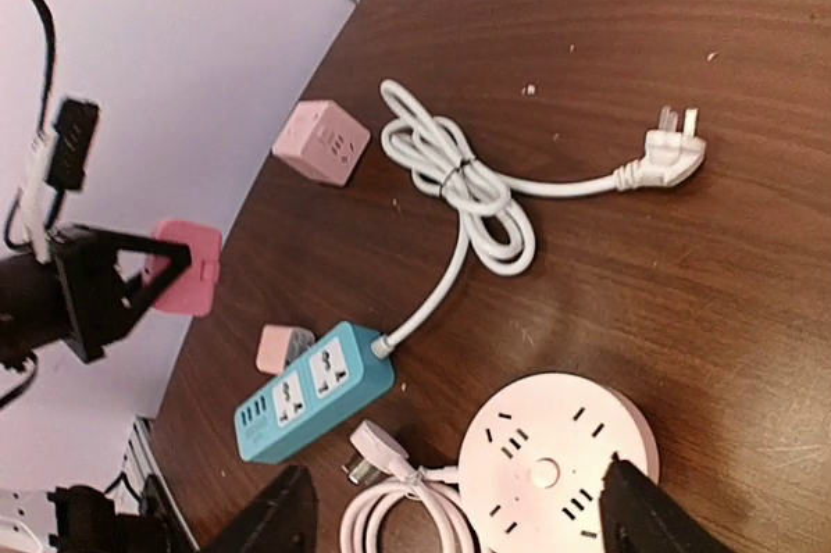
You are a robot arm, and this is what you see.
Query: What's the remaining forward stroke to the pink cube socket seen at x=323, y=142? Use centimetres. A rough figure will do. Format: JSON
Result: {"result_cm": 35}
Query: pointing at the pink cube socket seen at x=323, y=142: required horizontal and vertical move
Use centimetres. A rough figure will do. Format: JSON Use signs: + is right and down.
Result: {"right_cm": -12, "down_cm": 0}
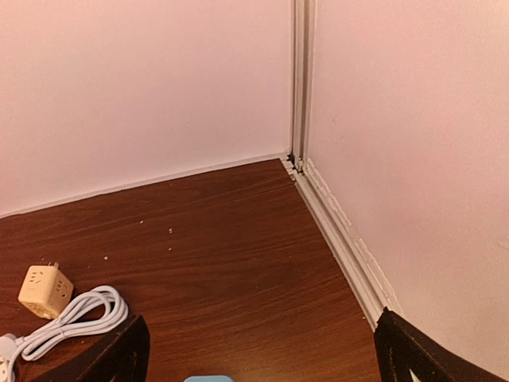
Query: What's the remaining forward stroke to the plug seen at x=46, y=290? Use centimetres. A rough figure will do. Format: JSON
Result: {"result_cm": 12}
